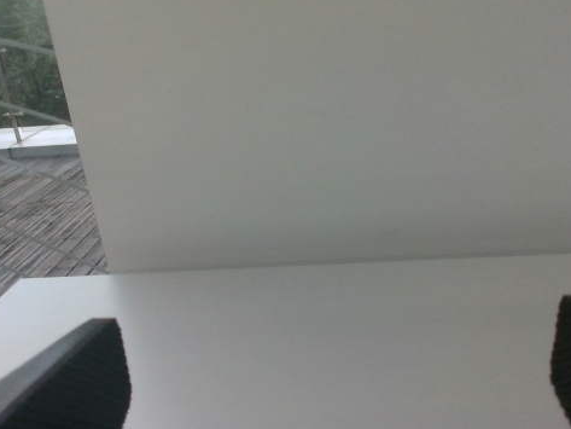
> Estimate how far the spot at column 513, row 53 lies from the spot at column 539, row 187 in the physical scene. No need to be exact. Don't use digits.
One hundred fifty-two millimetres
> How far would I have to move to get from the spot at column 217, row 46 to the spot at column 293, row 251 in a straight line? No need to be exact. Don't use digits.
Two hundred forty-five millimetres
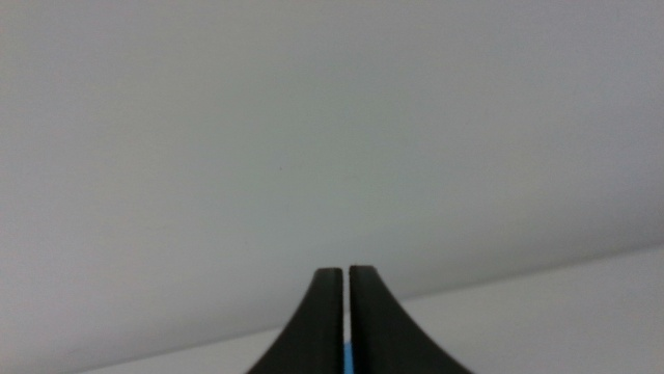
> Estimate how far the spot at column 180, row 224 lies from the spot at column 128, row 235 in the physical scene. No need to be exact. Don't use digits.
Seventy-six millimetres
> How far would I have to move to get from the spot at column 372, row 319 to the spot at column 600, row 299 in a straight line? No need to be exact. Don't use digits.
Five hundred three millimetres
